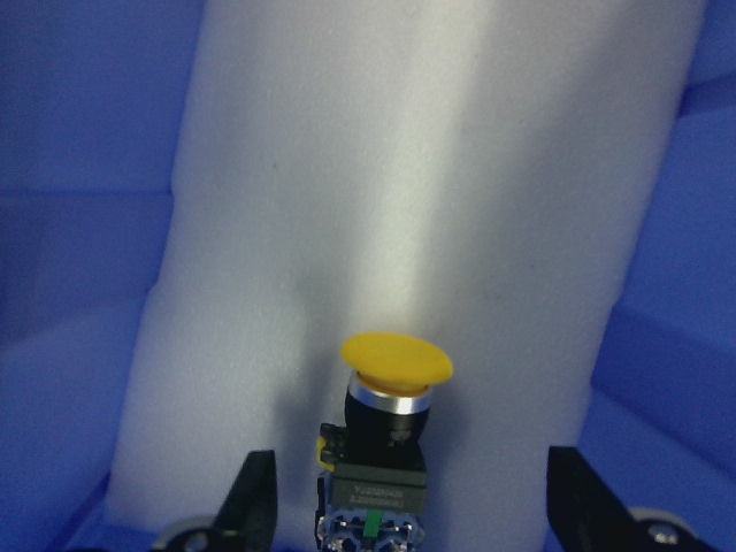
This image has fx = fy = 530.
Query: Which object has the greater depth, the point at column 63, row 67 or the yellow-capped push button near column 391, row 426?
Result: yellow-capped push button near column 391, row 426
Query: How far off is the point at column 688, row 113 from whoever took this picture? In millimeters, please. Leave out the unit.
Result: 193
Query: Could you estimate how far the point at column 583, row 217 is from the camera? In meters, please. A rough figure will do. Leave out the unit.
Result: 0.20
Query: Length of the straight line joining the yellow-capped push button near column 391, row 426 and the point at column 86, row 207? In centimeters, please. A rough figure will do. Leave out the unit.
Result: 11
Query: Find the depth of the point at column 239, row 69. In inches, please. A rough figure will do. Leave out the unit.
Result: 7
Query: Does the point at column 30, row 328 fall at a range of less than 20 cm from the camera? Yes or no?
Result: Yes.
